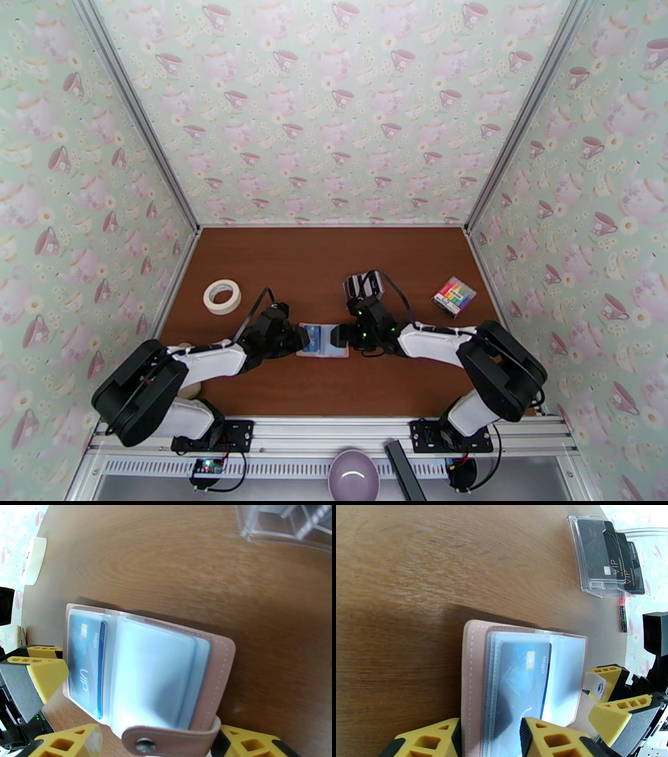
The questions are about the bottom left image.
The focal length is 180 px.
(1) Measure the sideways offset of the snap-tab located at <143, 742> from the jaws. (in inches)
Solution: Roughly 0.4 inches left.
